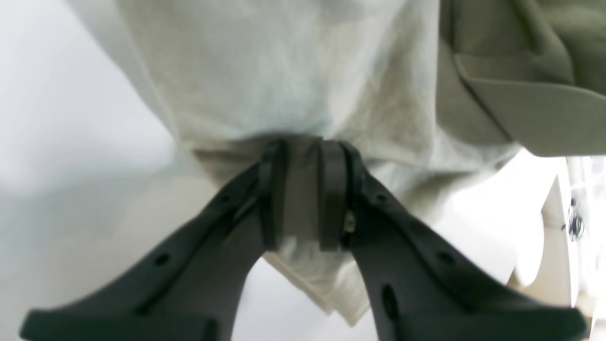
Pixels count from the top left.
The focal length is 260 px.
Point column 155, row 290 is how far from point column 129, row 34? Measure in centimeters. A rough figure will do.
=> 9 cm
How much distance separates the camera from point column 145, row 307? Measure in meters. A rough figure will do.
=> Approximately 0.05 m.
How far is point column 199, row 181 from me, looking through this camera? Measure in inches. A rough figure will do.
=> Roughly 4 in from the viewpoint.
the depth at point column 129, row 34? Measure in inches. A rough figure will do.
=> Depth: 4 in.
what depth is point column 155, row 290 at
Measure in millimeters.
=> 52 mm or so.
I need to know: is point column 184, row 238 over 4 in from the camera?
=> No.
